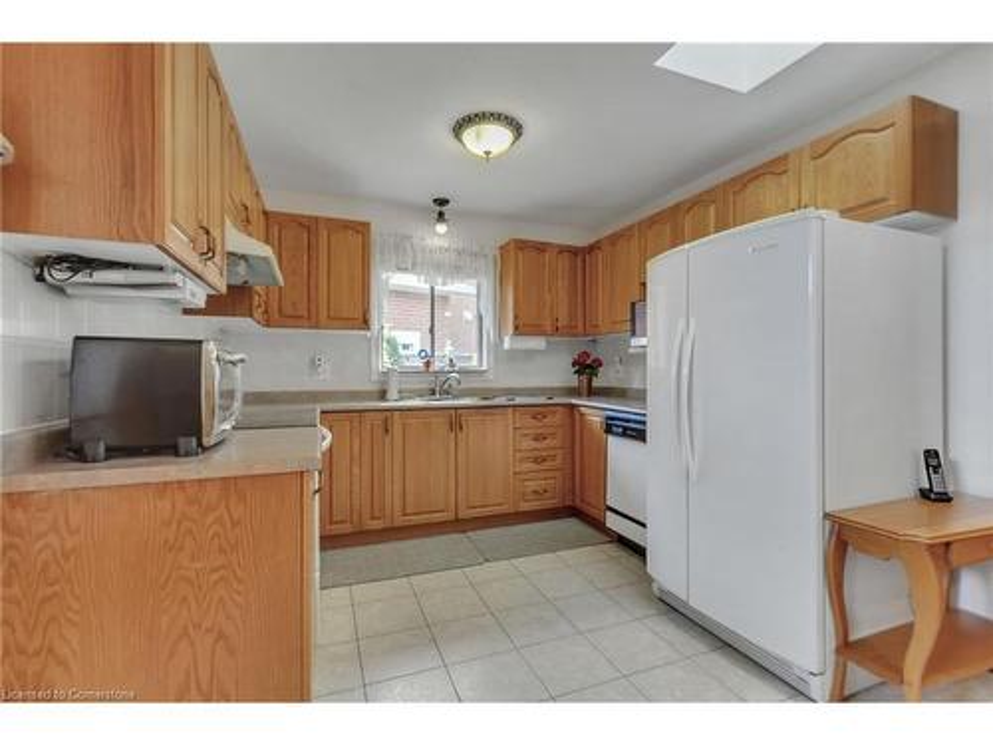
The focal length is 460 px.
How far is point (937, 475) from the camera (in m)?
1.704
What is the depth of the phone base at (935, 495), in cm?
168.3
